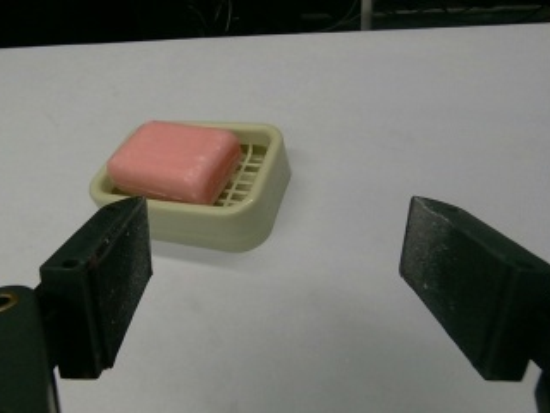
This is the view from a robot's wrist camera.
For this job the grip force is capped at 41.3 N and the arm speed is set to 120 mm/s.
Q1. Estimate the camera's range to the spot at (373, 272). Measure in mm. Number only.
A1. 204

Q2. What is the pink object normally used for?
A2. Washing hands or body

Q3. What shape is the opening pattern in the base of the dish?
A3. A grid of small rectangles

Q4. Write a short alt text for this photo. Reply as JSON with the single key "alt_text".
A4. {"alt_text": "A pink bar of soap in a pale dish on a white surface, seen between two dark gripper fingers"}

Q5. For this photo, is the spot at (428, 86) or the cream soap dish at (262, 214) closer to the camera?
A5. cream soap dish at (262, 214)

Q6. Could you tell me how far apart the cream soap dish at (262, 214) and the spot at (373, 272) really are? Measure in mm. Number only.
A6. 69

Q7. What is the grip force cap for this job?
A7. 41.3 N

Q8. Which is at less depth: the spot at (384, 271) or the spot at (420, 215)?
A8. spot at (420, 215)

